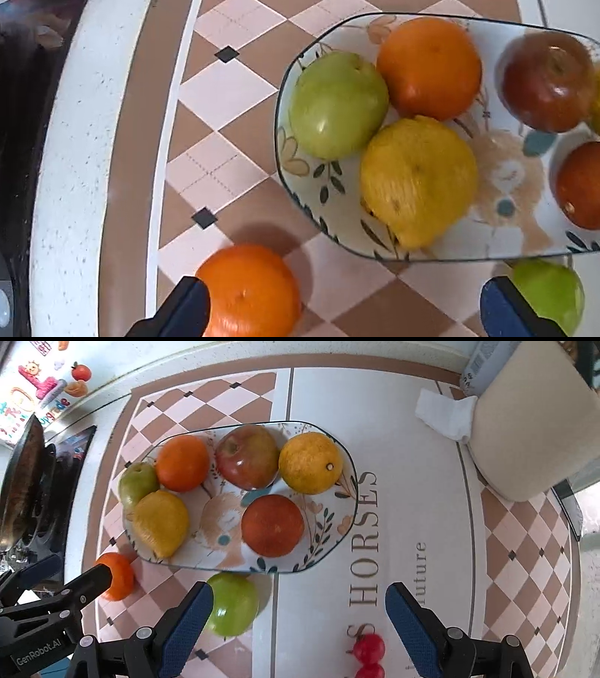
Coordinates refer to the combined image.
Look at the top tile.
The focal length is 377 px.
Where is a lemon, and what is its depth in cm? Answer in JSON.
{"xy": [417, 179], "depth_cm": 16.9}
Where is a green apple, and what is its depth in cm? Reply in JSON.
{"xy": [337, 104], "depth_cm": 18.5}
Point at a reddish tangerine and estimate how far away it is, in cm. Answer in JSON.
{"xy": [595, 184], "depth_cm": 17.9}
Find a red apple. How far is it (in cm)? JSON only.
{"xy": [546, 80], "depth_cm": 18.9}
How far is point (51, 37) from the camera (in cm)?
27.0
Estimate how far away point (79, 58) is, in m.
0.266
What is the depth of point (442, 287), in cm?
22.4
